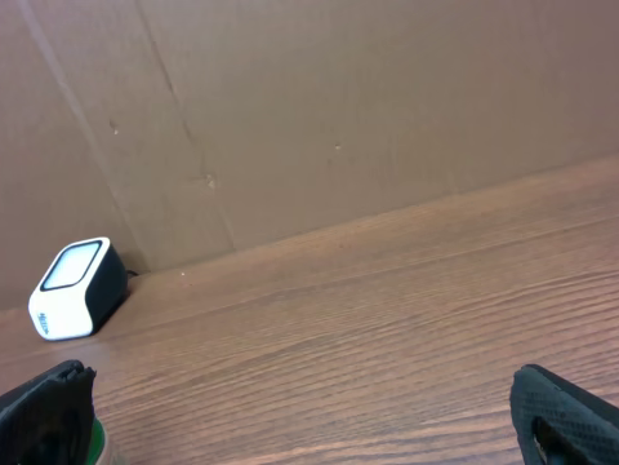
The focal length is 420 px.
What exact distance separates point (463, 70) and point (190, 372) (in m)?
0.492

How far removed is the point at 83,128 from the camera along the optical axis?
58.2 cm

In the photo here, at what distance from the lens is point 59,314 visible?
1.740 feet

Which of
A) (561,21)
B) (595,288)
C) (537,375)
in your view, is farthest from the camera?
(561,21)

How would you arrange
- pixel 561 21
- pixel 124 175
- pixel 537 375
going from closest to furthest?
pixel 537 375, pixel 561 21, pixel 124 175

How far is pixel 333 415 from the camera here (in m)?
0.319

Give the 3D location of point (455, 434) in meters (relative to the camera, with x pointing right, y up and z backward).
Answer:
(0.097, -0.134, -0.276)

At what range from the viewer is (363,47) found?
1.751ft

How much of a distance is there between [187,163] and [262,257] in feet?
0.567

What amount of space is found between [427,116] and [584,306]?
32.2 cm

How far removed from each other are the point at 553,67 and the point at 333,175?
0.321 meters

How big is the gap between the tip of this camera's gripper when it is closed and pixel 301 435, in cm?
24.5

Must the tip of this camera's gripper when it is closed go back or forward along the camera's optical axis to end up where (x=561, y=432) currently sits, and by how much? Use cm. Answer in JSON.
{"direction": "back", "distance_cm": 1.8}

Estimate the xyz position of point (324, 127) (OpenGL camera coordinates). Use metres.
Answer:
(0.020, 0.145, -0.577)

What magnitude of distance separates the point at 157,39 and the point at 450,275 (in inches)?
18.09

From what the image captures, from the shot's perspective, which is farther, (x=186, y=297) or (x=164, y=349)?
(x=186, y=297)

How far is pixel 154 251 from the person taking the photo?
26.04 inches

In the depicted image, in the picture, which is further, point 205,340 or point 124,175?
point 124,175

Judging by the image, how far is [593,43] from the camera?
20.74 inches

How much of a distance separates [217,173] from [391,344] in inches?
14.33

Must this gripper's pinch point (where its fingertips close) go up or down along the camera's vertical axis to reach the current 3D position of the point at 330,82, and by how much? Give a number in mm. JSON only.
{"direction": "up", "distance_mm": 233}

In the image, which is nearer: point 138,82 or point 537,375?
point 537,375

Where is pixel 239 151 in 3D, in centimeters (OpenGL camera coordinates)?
(-10.0, 11.4, -59.3)

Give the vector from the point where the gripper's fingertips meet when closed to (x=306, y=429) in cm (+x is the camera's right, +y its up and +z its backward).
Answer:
(-0.3, -11.3, -21.9)

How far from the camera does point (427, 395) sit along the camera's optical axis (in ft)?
1.017

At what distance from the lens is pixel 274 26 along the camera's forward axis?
52.5 centimetres

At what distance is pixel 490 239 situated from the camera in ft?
1.559
